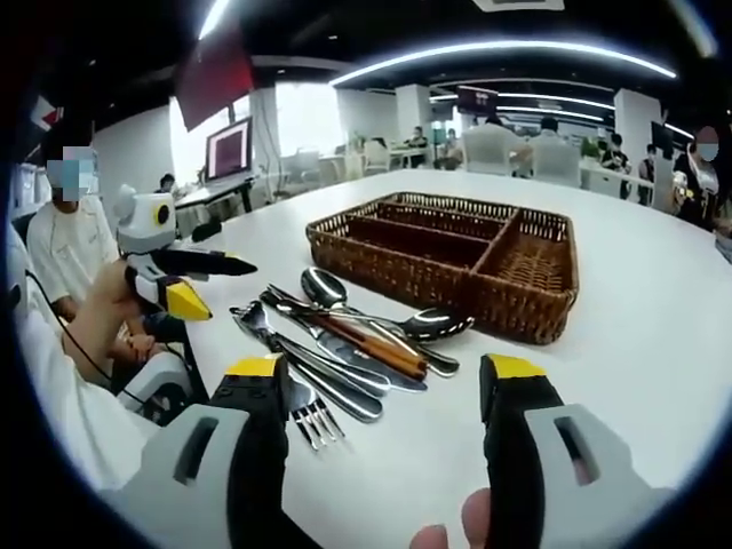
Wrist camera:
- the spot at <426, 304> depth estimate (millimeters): 234
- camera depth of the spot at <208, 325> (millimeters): 231
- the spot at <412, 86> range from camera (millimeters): 4385
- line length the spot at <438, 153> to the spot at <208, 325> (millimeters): 4263
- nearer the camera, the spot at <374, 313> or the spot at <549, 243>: spot at <374, 313>
